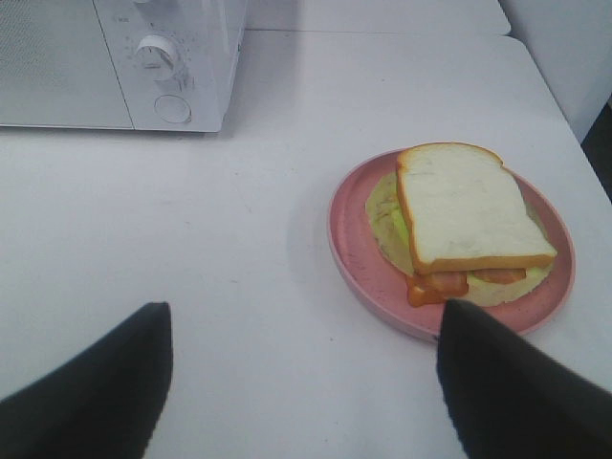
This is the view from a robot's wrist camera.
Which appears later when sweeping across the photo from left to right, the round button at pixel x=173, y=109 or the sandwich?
the sandwich
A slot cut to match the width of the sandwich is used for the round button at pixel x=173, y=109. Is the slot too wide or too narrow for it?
too wide
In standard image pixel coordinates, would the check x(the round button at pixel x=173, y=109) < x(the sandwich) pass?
yes
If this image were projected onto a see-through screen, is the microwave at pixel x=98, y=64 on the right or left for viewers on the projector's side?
left
